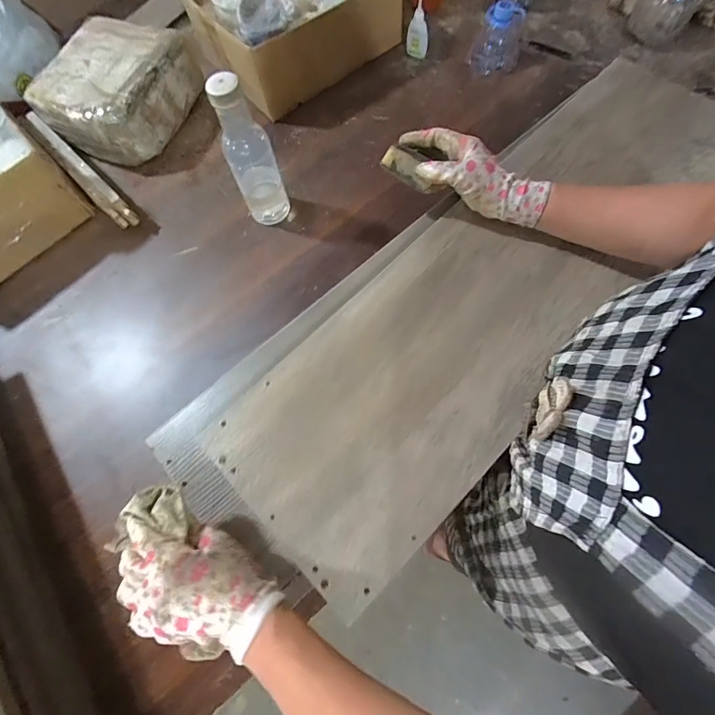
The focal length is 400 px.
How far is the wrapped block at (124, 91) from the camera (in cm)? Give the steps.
Edge pixels: (176, 30), (80, 150)
Actual size ≈ 27.0 cm
Size in pixels = √((176 - 80)² + (150 - 30)²) = 154 px
Depth = focal length × actual size / size in pixels = 400 × 27.0 / 154 = 70.1 cm
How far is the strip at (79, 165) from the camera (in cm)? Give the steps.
Edge pixels: (24, 117), (134, 227)
Actual size ≈ 25.9 cm
Size in pixels = √((134 - 24)² + (227 - 117)²) = 156 px
Depth = focal length × actual size / size in pixels = 400 × 25.9 / 156 = 66.4 cm
